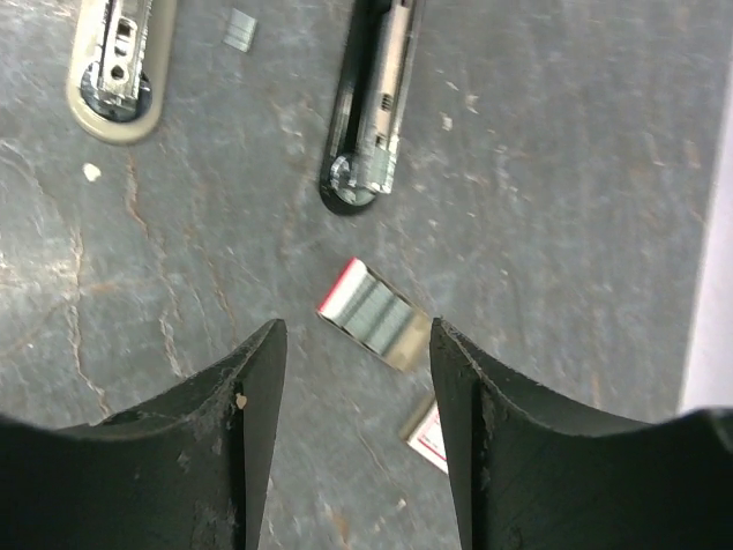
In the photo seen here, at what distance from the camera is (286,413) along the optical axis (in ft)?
0.88

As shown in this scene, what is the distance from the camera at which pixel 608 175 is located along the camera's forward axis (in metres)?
0.38

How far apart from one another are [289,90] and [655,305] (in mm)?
408

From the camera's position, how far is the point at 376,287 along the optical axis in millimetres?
274

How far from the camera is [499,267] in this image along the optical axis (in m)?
0.33

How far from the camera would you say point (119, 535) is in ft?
0.18

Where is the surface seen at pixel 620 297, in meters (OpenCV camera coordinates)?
(0.234, 0.021, 0.413)

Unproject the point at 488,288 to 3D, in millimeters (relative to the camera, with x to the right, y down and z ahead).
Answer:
(90, 10, 331)

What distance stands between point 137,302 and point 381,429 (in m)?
0.17

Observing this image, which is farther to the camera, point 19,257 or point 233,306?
point 233,306

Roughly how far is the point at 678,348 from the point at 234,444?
21.04 inches

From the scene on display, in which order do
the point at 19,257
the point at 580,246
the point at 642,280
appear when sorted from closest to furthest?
the point at 19,257
the point at 580,246
the point at 642,280

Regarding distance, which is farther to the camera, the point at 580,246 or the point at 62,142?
the point at 580,246

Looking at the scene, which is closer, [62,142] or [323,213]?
[62,142]

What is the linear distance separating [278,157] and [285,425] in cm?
15.5

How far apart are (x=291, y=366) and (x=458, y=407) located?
0.554 feet

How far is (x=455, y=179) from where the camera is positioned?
0.30 meters

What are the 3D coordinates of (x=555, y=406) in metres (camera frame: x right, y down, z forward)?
(0.034, 0.023, 0.080)

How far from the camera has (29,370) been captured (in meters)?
0.20

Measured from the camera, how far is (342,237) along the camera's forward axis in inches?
10.49

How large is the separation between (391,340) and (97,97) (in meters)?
0.20

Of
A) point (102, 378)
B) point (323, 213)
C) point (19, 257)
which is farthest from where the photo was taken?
point (323, 213)

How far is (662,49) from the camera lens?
0.38m
